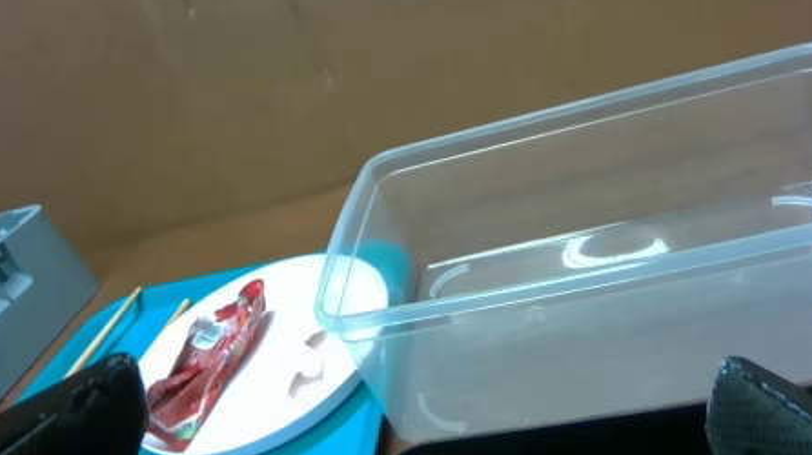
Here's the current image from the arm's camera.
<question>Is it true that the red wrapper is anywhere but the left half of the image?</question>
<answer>no</answer>
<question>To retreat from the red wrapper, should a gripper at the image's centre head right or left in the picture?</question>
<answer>right</answer>
